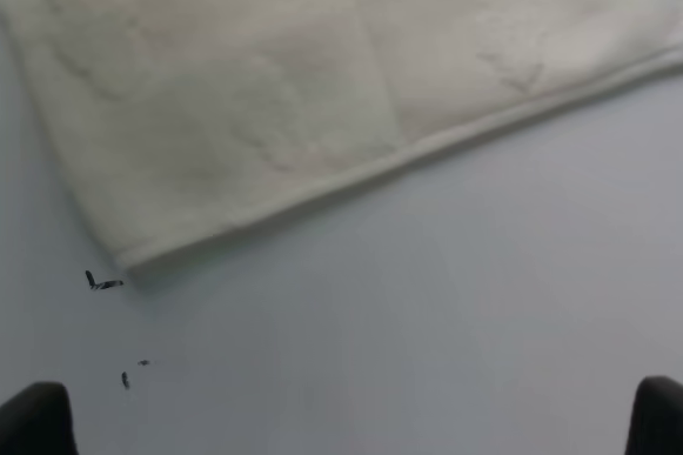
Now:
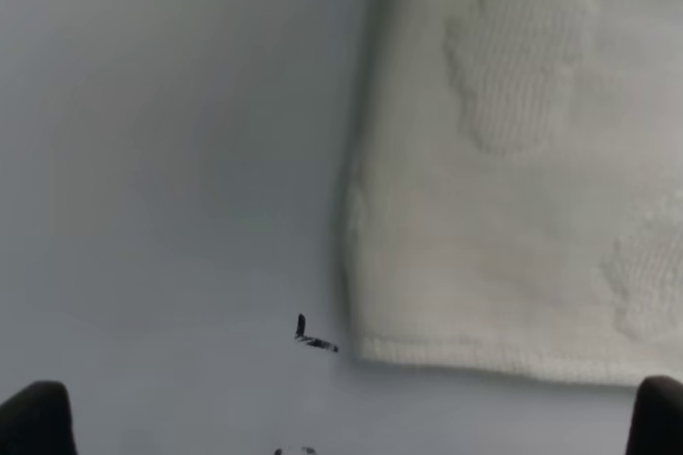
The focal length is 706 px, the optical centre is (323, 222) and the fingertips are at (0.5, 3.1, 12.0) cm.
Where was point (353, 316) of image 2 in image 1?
[105, 249]
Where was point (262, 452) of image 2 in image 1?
[111, 380]
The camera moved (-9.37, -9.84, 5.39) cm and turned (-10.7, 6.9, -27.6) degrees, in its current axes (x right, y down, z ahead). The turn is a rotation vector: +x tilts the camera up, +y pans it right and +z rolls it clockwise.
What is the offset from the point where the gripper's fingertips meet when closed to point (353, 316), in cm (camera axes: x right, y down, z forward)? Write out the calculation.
Same point in image 1: (105, 249)
Lens distortion: small
Corrected for the turn = (105, 249) rotated by (10.7, -6.9, 27.6) degrees = (50, -14)
Disparity in y = -14 - 316 = -330 px
Pixels from centre = -14 - 222 = -236 px
Depth = (focal length × move down - pixels from centre × move ahead) / disparity = (706 × (-9.84) - (-236) × 5.39) / (-330) = (-6947.04 - (-1272.04)) / (-330) = -5675 / (-330) = 17.2 cm
Right of the camera = (x - centre x) × depth / focal length = (353 - 323) × 17.2 / 706 = 0.7 cm
Down from the camera = (y - centre y) × depth / focal length = (316 - 222) × 17.2 / 706 = 2.3 cm
Offset = (right, down, depth) - fingertips = (0.7, 2.3, 17.2) - (0.5, 3.1, 12.0) = (0.2, -0.8, 5.2) cm
Would closing now pinch that exact spot? no
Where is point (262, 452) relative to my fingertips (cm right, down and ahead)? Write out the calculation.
Same point in image 1: (111, 380)
Lens distortion: small
Corrected for the turn = (111, 380) rotated by (10.7, -6.9, 27.6) degrees = (0, 114)
Disparity in y = 114 - 452 = -338 px
Pixels from centre = 114 - 222 = -108 px
Depth = (focal length × move down - pixels from centre × move ahead) / disparity = (706 × (-9.84) - (-108) × 5.39) / (-338) = (-6947.04 - (-582.12)) / (-338) = -6364.92 / (-338) = 18.8 cm
Right of the camera = (x - centre x) × depth / focal length = (262 - 323) × 18.8 / 706 = -1.6 cm
Down from the camera = (y - centre y) × depth / focal length = (452 - 222) × 18.8 / 706 = 6.1 cm
Offset = (right, down, depth) - fingertips = (-1.6, 6.1, 18.8) - (0.5, 3.1, 12.0) = (-2.1, 3.0, 6.8) cm
Would closing now pinch that exact spot? no
